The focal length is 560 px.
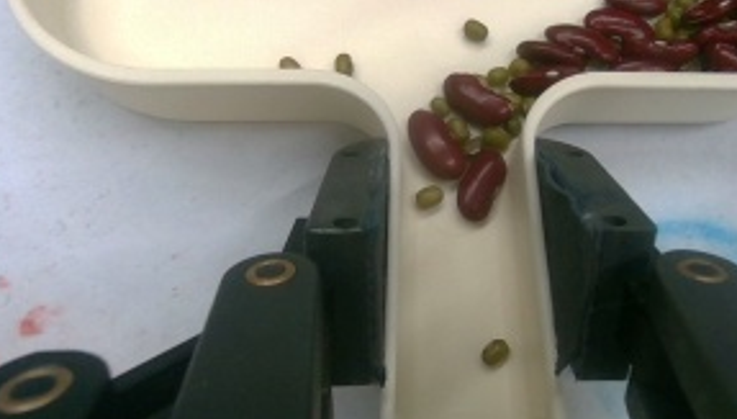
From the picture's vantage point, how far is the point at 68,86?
130mm

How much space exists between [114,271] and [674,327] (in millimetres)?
102

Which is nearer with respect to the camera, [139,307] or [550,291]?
[550,291]

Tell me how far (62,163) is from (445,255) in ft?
0.273

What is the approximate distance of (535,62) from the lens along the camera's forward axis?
109 mm

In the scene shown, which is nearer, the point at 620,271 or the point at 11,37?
the point at 620,271

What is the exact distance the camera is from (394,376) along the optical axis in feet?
0.284

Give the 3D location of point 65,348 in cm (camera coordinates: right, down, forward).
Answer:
(-5.7, 2.6, 11.1)

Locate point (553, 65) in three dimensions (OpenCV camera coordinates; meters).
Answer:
(0.036, -0.028, 0.107)

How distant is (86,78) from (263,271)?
0.178ft

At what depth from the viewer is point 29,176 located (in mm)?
124

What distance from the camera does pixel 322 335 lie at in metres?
0.062

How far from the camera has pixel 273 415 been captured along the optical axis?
0.047m

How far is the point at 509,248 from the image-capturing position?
0.100m

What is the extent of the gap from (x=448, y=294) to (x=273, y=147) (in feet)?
0.165

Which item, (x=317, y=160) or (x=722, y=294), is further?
(x=317, y=160)

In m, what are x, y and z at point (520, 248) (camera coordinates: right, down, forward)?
(0.028, 0.007, 0.098)

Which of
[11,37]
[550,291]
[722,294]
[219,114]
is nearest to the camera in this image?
[722,294]

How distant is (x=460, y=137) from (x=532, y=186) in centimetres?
2.1

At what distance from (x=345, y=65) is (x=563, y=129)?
0.151 ft

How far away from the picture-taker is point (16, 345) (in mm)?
112

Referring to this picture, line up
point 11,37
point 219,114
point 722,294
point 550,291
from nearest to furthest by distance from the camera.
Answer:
1. point 722,294
2. point 550,291
3. point 219,114
4. point 11,37

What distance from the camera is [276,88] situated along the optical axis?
95 millimetres
